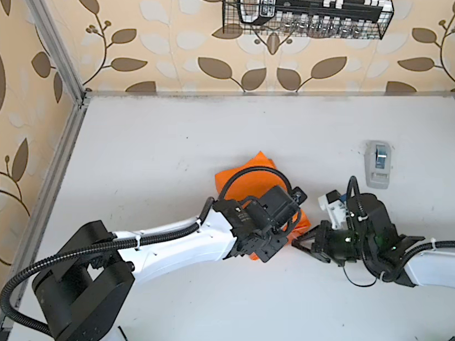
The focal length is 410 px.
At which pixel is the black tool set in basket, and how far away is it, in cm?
(258, 1), 86.1 cm
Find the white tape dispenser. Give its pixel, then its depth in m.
(378, 153), 1.023 m
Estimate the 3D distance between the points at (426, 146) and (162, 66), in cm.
77.3
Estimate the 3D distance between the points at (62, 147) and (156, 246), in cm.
79.4
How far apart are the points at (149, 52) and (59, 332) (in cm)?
83.5
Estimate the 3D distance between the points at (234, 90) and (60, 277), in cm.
86.7
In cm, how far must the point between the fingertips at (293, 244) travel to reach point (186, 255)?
40.2
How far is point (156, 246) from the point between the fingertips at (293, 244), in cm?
44.4
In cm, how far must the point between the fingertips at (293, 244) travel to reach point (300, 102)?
48.9
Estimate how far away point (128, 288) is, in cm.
44.0
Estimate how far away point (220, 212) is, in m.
0.61
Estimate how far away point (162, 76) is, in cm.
121.2
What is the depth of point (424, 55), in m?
1.15
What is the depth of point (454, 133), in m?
1.15
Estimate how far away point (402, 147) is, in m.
1.10
